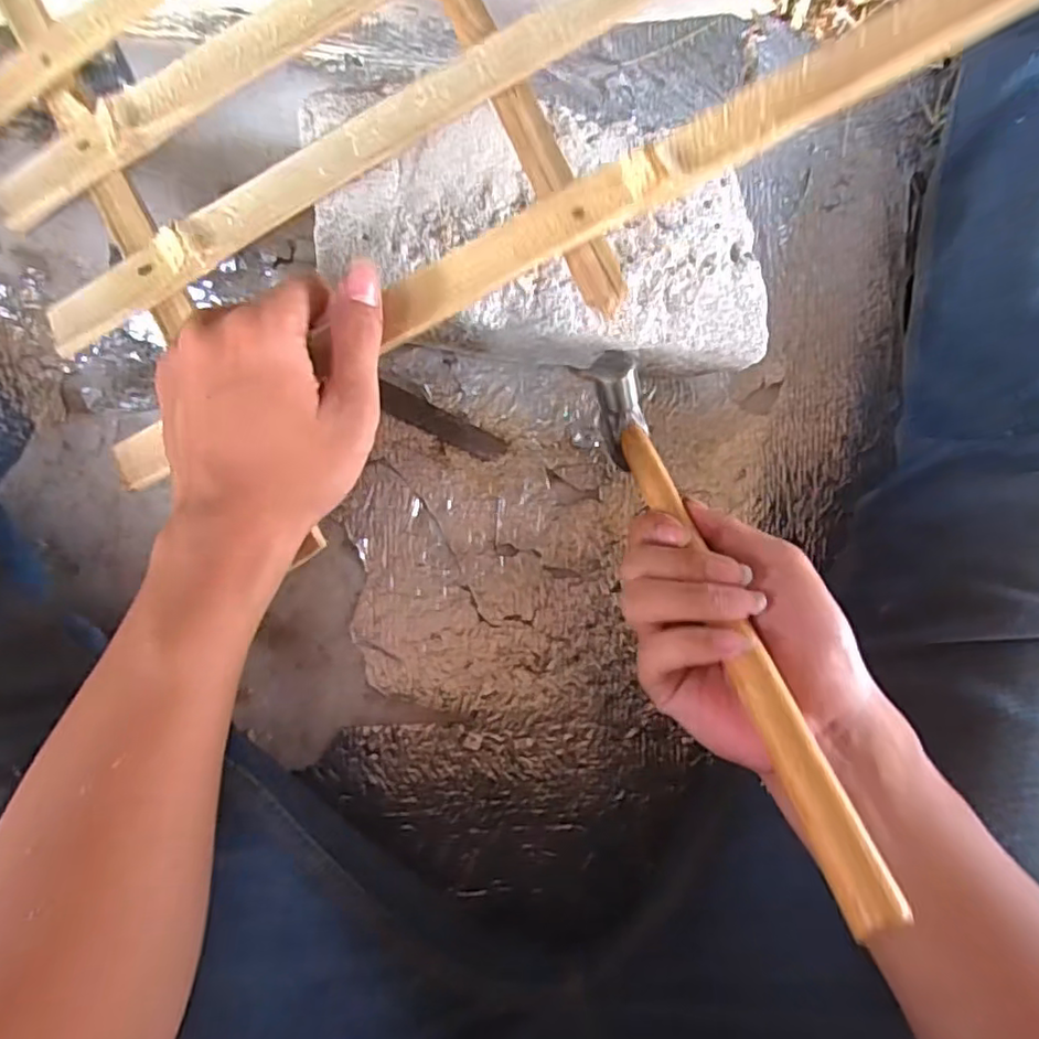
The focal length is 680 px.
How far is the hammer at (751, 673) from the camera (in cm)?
29.4
